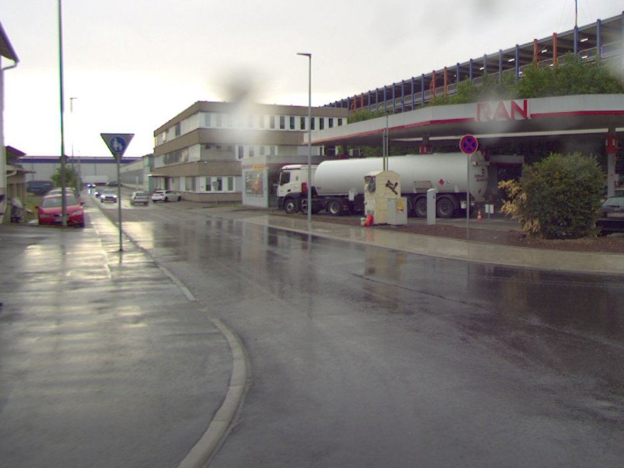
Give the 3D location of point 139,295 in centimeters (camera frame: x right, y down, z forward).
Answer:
(-245, 84, 904)

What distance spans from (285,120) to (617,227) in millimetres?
56061

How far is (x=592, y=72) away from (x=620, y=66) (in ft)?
7.77

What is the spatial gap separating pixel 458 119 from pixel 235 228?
1770 inches

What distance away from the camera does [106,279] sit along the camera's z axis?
10.5 metres

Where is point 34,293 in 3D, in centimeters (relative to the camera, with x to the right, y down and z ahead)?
(-390, 79, 911)

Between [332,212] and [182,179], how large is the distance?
1902 inches

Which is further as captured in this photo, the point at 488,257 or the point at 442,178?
the point at 442,178

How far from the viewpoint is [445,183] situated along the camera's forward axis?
97.1 ft

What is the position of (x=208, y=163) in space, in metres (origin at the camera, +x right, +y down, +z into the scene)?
(-11.35, -7.65, 67.82)

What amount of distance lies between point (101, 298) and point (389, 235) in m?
12.4

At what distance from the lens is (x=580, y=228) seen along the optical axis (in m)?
16.4

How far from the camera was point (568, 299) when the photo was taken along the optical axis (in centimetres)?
1603

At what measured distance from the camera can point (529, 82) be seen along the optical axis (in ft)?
148

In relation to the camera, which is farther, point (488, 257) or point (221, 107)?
point (221, 107)

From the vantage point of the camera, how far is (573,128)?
33.7m

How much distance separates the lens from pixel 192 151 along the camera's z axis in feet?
234

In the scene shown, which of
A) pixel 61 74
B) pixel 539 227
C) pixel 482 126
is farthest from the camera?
pixel 482 126

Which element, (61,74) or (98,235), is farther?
(61,74)

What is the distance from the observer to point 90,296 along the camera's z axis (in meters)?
8.98

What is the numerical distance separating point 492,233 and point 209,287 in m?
12.0

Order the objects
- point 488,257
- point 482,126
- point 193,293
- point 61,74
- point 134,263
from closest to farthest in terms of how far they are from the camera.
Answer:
point 193,293 → point 134,263 → point 488,257 → point 61,74 → point 482,126

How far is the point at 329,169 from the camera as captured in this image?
1371 inches
